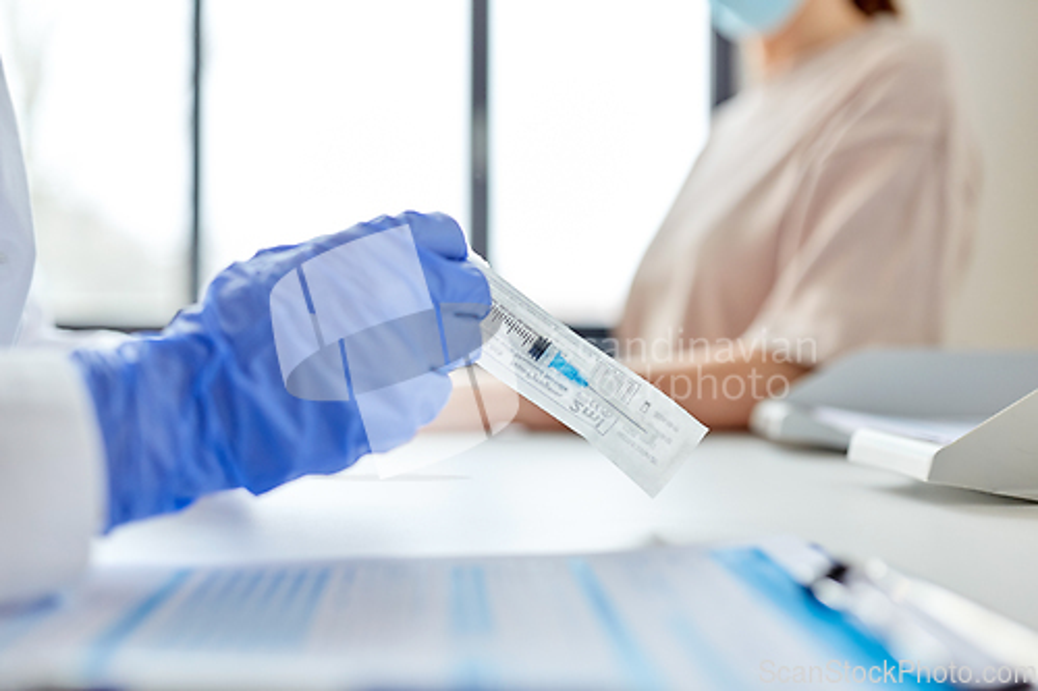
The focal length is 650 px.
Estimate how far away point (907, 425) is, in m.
0.420
